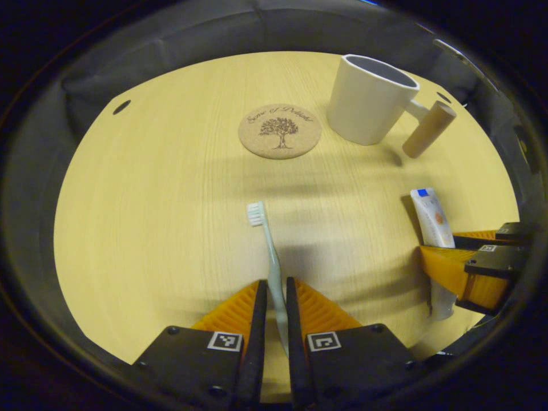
- Distance, the point at (257,139) to the point at (301,165)? In mm, please. Return JSON.
- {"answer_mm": 54}
- Distance, the point at (241,277) to the point at (147,185)? In mm, please. Return JSON.
- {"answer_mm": 147}
- Distance, the point at (223,295) to the point at (307,240)? In mm, please. Return JSON.
- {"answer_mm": 88}
- closer to camera: the point at (147,185) or the point at (223,295)? Return JSON.
- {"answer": "point at (223,295)"}
- closer one? the point at (241,277) / the point at (257,139)
Return JSON.
- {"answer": "point at (241,277)"}
- How far does the point at (347,168) lie from the point of view of this shot? In mm, please. Return JSON.
- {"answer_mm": 164}
- Compare the depth of the point at (301,165) and the point at (307,240); which is closer to the camera? Return JSON.
- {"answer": "point at (307,240)"}
